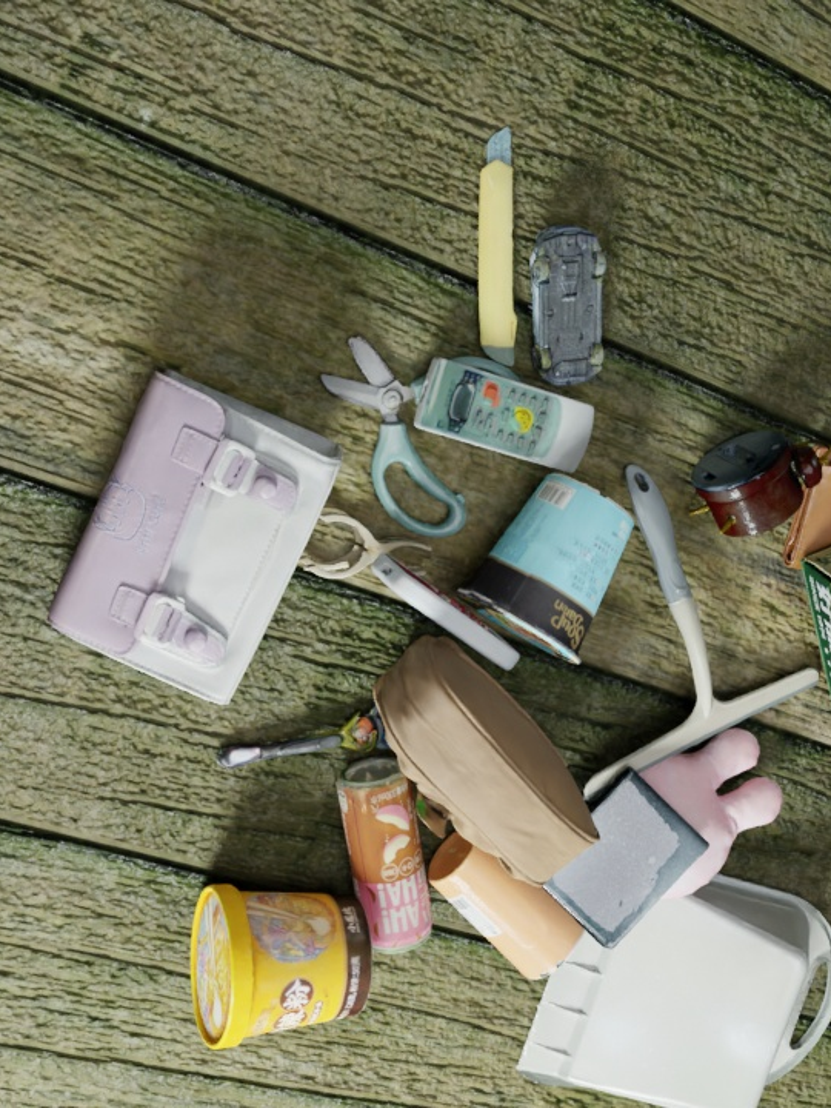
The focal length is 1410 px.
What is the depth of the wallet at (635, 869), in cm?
113.8
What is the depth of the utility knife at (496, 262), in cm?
105.8
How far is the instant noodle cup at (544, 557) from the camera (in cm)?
108.8
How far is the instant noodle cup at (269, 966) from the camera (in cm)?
107.9
